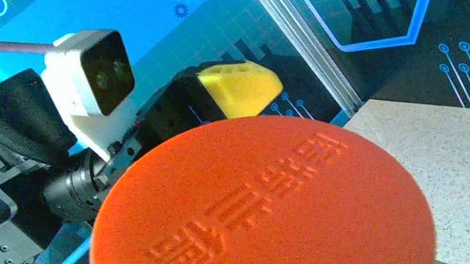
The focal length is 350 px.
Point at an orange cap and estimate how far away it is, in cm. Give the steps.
Pixel: (261, 229)
Edges: (94, 230), (433, 230)
Size in the image = 433 - 94 = 339 px
Physical size ~ 5.3 cm
Distance = focal length * physical size / size in the image = 350 * 5.3 / 339 = 5.5 cm
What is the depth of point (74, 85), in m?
0.187
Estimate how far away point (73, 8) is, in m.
0.653
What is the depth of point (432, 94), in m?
0.645
